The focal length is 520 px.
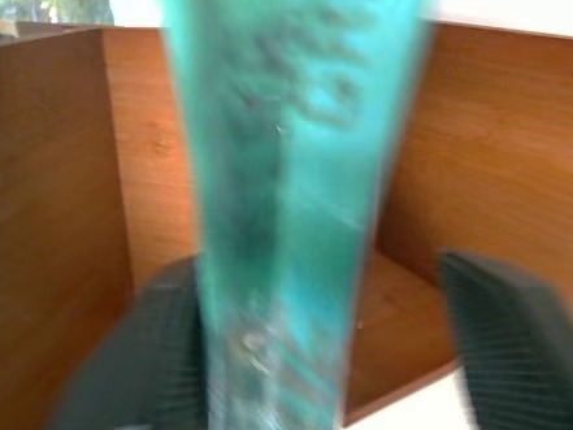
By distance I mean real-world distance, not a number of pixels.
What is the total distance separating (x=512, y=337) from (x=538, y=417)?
12 mm

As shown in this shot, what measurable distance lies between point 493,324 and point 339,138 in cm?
3.9

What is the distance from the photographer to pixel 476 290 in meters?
0.086

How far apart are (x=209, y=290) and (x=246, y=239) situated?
1.0 centimetres

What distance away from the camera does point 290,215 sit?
0.068m

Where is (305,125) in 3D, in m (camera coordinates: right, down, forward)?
(0.003, -0.012, 0.067)

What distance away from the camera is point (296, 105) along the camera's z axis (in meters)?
0.066

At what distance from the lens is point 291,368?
0.075 m

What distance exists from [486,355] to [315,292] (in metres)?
0.032

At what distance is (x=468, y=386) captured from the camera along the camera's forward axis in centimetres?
8.7

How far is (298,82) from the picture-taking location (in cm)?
6.6

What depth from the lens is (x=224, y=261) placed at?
0.070m

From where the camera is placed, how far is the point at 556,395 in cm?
6.4

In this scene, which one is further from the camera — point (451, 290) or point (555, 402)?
point (451, 290)

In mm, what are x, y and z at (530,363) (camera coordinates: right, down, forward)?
(33, 20, 70)

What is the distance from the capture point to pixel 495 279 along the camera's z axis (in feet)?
0.274

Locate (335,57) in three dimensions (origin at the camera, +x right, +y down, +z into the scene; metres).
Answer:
(0.006, -0.020, 0.066)

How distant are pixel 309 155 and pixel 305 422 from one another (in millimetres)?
43

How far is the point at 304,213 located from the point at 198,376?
1.14 inches
